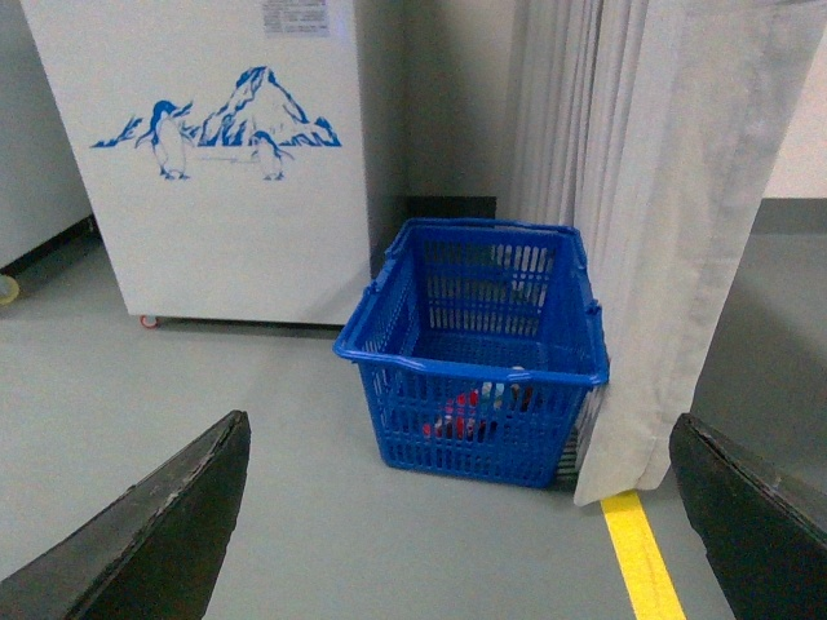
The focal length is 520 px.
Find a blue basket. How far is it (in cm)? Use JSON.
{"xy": [472, 300], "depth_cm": 96.0}
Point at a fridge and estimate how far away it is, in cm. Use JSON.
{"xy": [234, 128], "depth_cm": 77.3}
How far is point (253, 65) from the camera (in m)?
0.72
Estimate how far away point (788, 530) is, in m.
0.07
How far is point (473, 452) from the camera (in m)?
0.70
